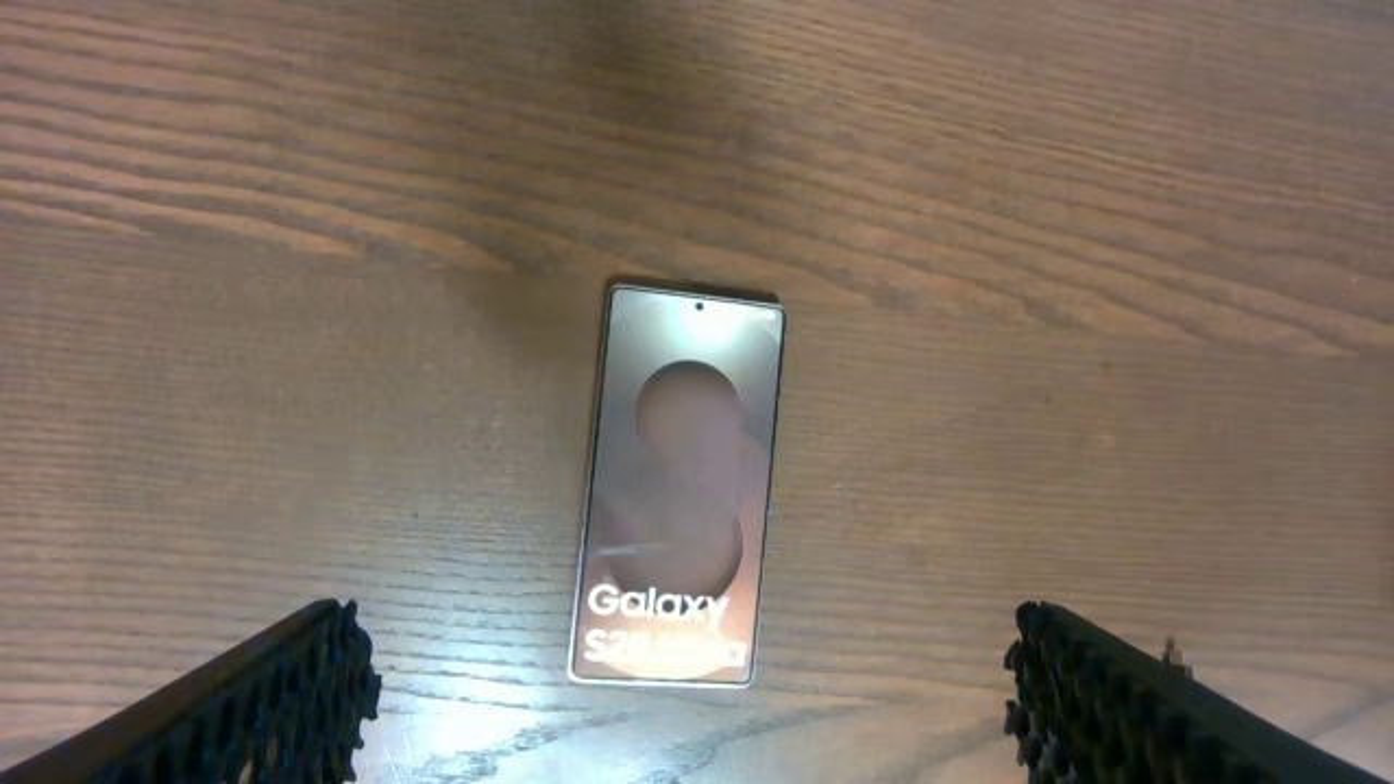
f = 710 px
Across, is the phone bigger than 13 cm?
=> no
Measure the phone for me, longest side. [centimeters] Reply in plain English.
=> Measured along its longest side, the phone is about 16.4 cm.
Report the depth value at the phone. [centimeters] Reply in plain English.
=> Along the camera's viewing axis, the phone is 29.3 cm out.
